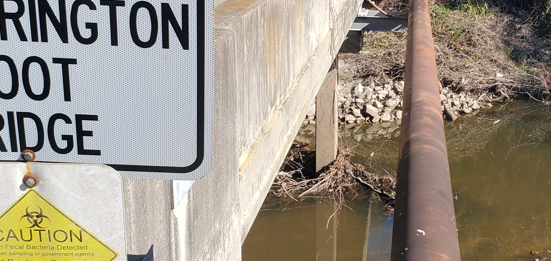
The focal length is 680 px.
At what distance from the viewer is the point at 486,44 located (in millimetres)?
17893

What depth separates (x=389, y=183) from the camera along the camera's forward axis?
39.0 feet

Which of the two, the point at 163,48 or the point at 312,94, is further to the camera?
the point at 312,94

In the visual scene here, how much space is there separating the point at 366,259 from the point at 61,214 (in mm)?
8844

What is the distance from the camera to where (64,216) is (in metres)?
1.47

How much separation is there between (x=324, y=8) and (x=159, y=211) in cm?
490

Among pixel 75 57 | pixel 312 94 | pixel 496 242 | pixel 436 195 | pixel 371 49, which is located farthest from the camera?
pixel 371 49

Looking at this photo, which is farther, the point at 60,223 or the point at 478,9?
the point at 478,9

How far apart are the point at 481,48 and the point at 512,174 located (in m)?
5.71

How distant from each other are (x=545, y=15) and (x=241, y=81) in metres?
18.2

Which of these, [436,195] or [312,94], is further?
[312,94]

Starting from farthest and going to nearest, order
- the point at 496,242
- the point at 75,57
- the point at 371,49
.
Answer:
the point at 371,49 > the point at 496,242 > the point at 75,57

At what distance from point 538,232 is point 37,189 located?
1030cm

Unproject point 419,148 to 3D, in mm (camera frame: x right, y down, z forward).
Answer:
(516, 65, 2392)

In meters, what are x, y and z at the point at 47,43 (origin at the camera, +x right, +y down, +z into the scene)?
(-0.46, -0.18, 1.45)

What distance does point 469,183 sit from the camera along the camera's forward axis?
12.7 metres

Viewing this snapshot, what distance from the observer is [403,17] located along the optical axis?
1134 centimetres

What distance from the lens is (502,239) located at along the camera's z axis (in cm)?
1029

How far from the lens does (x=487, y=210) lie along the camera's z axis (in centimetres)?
1148

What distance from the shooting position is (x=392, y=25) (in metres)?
12.0

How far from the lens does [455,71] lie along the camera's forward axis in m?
17.2

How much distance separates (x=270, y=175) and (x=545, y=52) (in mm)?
15729

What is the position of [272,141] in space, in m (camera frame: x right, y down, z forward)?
(-0.01, 0.07, 4.35)
